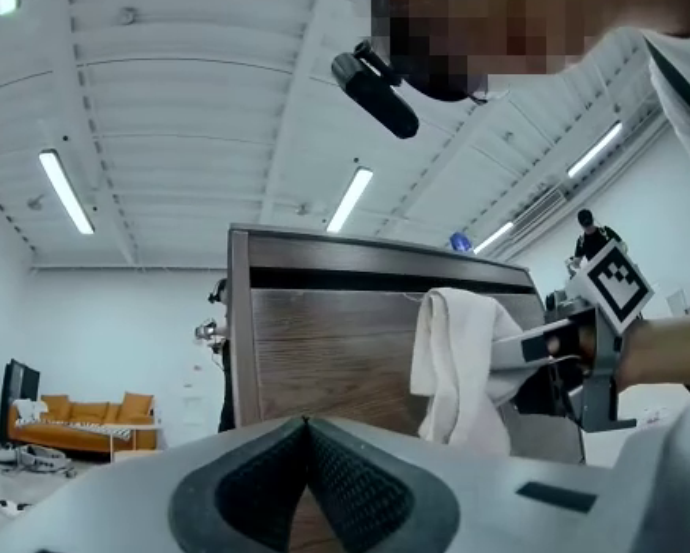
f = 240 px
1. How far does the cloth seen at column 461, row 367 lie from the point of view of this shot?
0.18 m.
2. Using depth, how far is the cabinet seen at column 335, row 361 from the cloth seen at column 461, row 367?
0.14 m.
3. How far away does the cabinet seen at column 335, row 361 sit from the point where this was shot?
0.26 m.
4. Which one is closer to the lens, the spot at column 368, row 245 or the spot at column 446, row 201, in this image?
The spot at column 368, row 245.
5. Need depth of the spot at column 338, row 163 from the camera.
2.77 m.
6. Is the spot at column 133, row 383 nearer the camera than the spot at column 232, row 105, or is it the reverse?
The spot at column 232, row 105.
